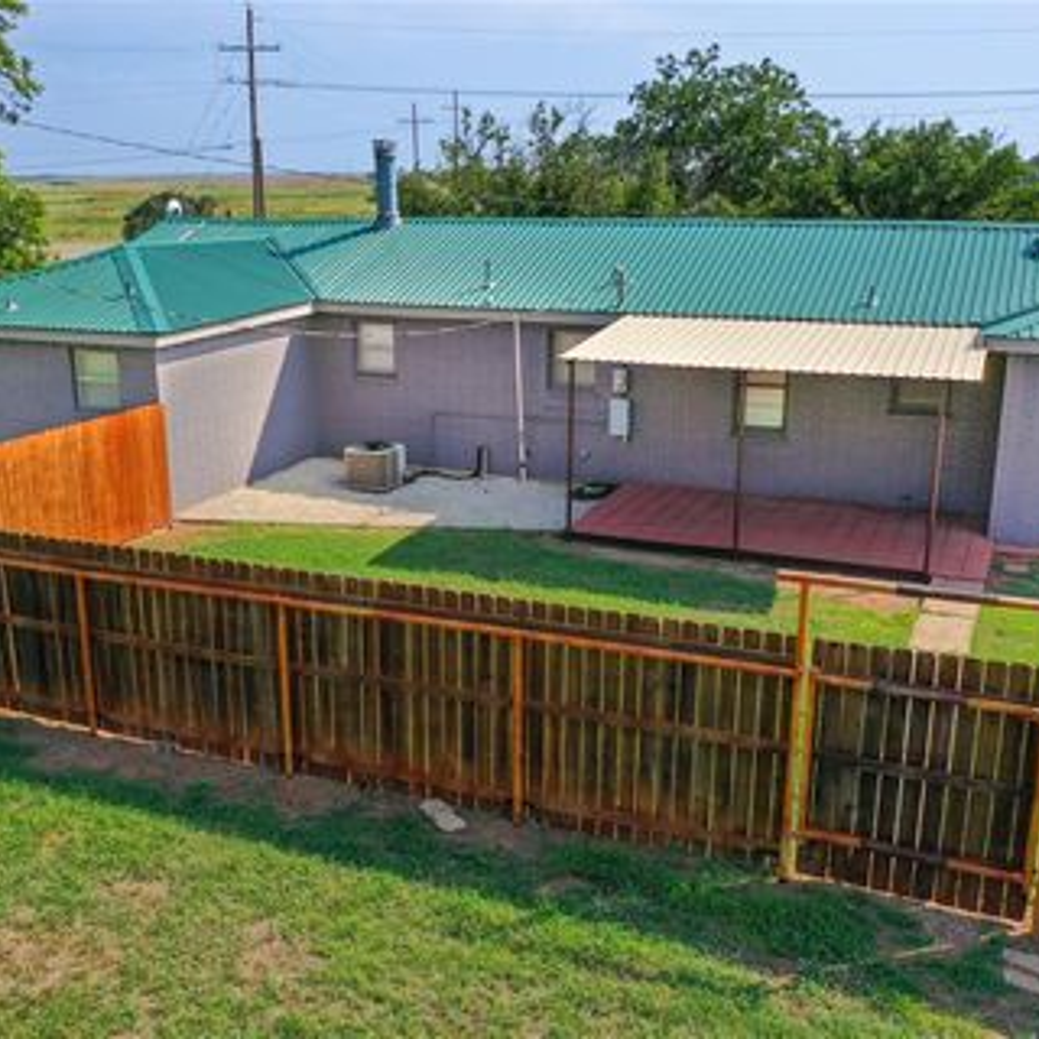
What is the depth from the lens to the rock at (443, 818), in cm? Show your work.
Opposite edges: (425, 799), (460, 832)
Physical span parallel to the image plane ≈ 33.4 cm
Apparent span = sqrt((460 - 425)^2 + (832 - 799)^2) = 48 px
Focal length ≈ 1220 px
Depth = focal length * physical span / apparent span = 1220 * 33.4 / 48 = 848.9 cm
